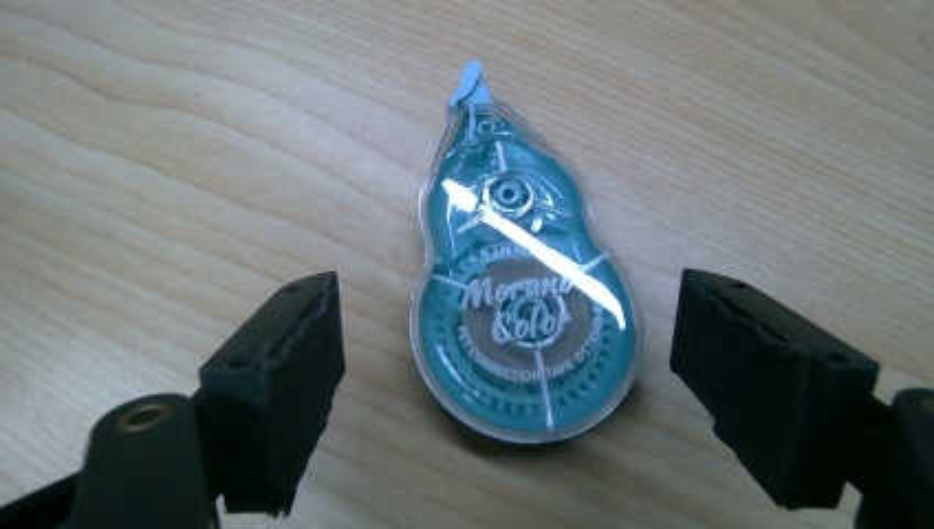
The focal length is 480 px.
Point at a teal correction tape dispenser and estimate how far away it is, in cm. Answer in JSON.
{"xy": [527, 318], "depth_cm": 10.2}
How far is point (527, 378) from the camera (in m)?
0.102
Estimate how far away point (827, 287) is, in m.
0.123
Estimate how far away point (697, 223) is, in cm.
12.7
